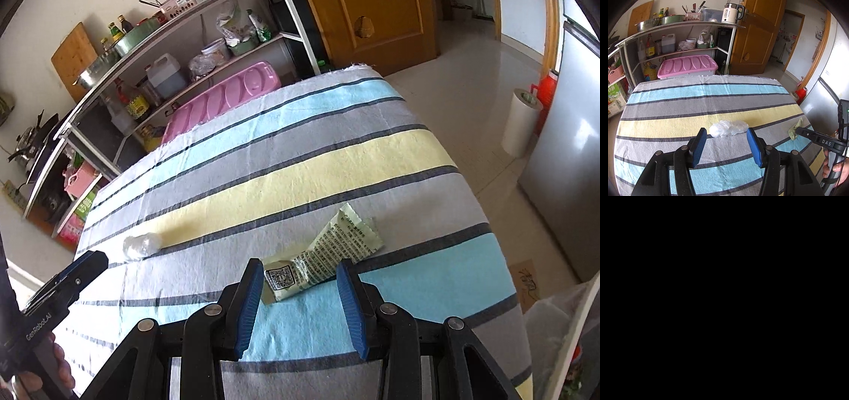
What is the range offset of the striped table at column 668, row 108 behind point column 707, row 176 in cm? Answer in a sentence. The striped table at column 668, row 108 sits 6.8 cm further back.
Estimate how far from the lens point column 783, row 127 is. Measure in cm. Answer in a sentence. The camera is 20.0 cm from point column 783, row 127.
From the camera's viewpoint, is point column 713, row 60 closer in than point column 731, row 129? nope
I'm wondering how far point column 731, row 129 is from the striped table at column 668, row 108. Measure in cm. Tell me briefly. Roughly 14.7 cm.
